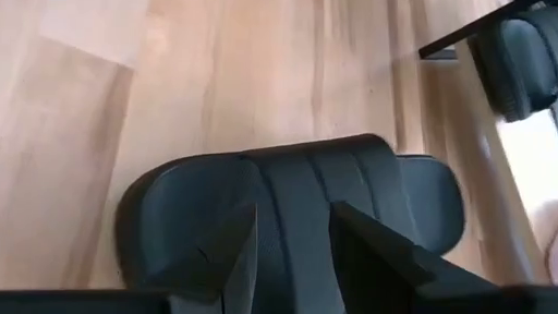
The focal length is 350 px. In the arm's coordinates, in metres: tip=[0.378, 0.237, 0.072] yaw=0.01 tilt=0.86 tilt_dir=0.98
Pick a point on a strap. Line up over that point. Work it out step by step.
Strap: at (290, 214)
Spot straight below the gripper: (193, 234)
Offset right in the image ≈ 0.023 m
Offset up in the image ≈ 0.006 m
Image right, in the arm's axes = (cos(yaw), sin(yaw)) = (cos(0.01), sin(0.01)) = (1.000, 0.010)
Image up, in the arm's axes = (-sin(yaw), cos(yaw)) = (-0.010, 1.000)
Move = offset right × image right + offset up × image up = 0.023 × (1.000, 0.010) + 0.006 × (-0.010, 1.000) = (0.023, 0.006) m
Goal = tip + move = (0.378, 0.237) + (0.023, 0.006) = (0.401, 0.243) m
Distance to move = √(0.023² + 0.006²) = 0.024 m
Lined up already (within 0.02 m)? 0.024 ≥ 0.02, so no
